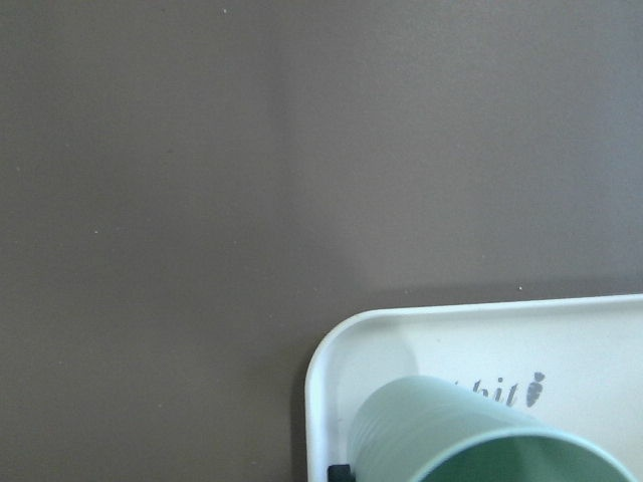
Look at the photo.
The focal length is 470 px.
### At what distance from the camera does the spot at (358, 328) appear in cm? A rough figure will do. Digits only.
20

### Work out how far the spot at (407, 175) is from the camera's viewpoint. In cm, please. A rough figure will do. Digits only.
21

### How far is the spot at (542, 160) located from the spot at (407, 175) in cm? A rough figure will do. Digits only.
6

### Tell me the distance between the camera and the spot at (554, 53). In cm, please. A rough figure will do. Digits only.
21

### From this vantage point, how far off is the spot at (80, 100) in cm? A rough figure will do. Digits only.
19

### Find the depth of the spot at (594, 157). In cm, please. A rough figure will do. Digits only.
22

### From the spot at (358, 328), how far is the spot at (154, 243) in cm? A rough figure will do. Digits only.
9

